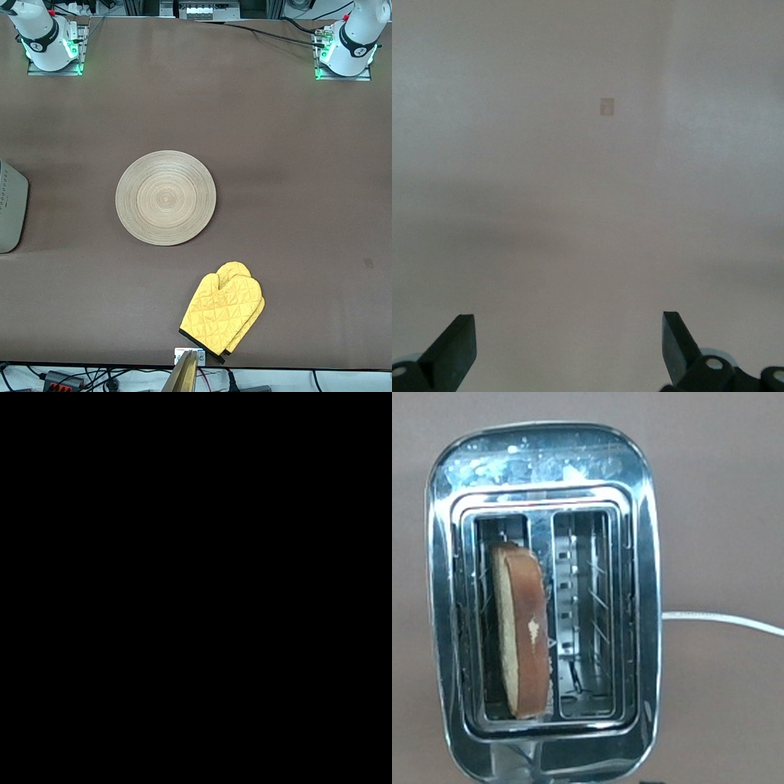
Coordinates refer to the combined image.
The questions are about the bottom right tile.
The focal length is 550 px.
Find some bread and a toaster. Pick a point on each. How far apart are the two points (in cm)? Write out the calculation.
Bread: pixel (524, 632), depth ≈ 31.0 cm
Toaster: pixel (543, 609), depth ≈ 31.3 cm
Offset in the image plane ≈ 1.7 cm
Depth offset = 31.3 - 31.0 = 0.3 cm
Straight-line distance = sqrt(offset in the image plane^2 + depth offset^2) = sqrt(1.7^2 + 0.3^2) = 1.7 cm
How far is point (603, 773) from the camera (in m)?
0.38
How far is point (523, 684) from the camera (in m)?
0.32
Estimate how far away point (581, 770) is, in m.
0.38
